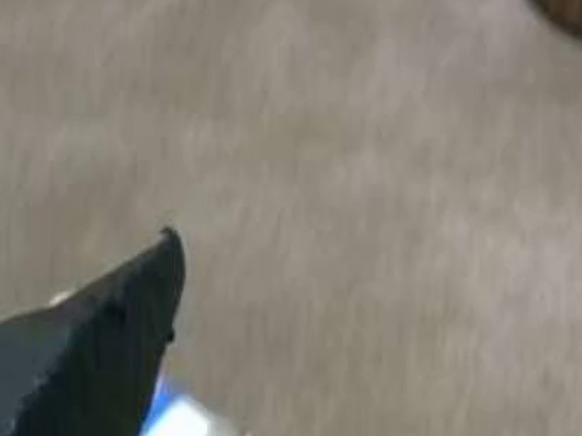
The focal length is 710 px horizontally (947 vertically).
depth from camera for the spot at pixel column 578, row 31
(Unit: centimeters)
about 78.2 centimeters
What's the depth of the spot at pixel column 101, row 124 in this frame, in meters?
about 0.672 meters
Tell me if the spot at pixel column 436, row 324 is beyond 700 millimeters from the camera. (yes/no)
no
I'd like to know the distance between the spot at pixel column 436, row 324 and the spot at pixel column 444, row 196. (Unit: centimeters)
about 12.3 centimeters
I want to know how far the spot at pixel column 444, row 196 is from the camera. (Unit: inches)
about 24.0 inches
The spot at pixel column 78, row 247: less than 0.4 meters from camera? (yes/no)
no
